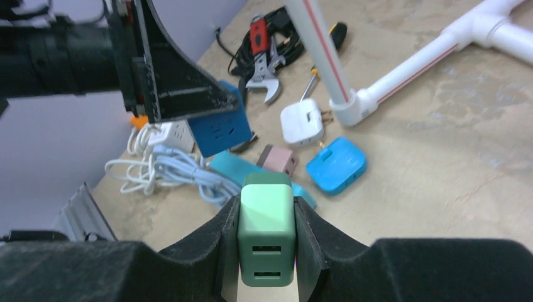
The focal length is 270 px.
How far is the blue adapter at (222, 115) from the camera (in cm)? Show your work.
Real span ≈ 6.0 cm
Edge pixels: (190, 129), (244, 106)
Apparent span = √((244 - 190)² + (129 - 106)²) = 59 px
Distance = focal length × real span / apparent span = 270 × 6.0 / 59 = 27.5 cm
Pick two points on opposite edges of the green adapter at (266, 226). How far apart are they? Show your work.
Real span ≈ 5.4 cm
Edge pixels: (266, 172), (266, 286)
Apparent span = 286 - 172 = 114 px
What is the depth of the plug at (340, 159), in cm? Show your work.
Real span ≈ 6.5 cm
Edge pixels: (315, 182), (356, 146)
Apparent span = √((356 - 315)² + (182 - 146)²) = 55 px
Distance = focal length × real span / apparent span = 270 × 6.5 / 55 = 31.9 cm
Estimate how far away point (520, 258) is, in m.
0.033
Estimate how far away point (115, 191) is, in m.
0.551
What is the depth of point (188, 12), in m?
0.645
